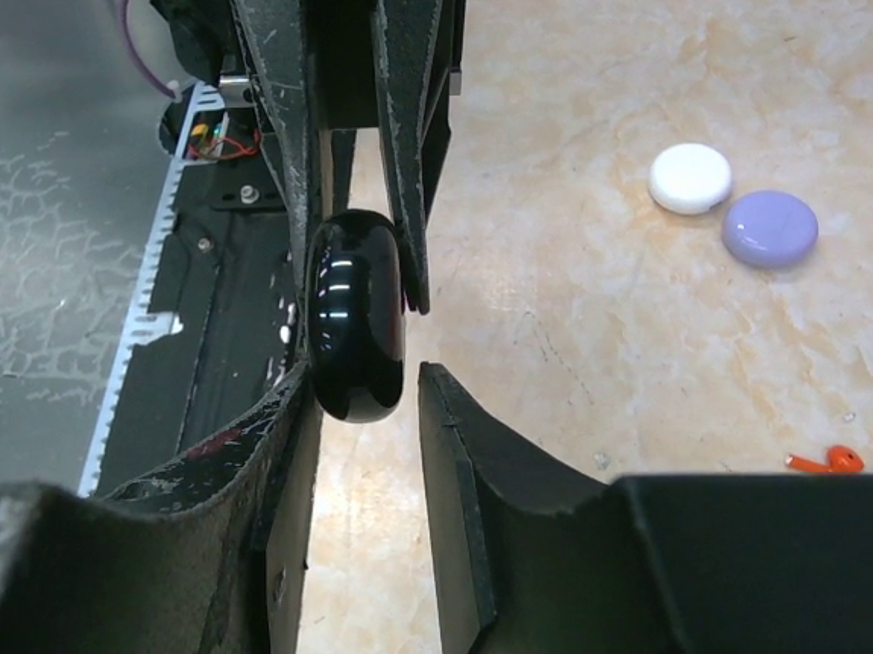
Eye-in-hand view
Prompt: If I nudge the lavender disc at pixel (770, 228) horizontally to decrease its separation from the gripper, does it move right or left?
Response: left

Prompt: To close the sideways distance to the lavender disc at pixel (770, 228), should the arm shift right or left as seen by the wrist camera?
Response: right

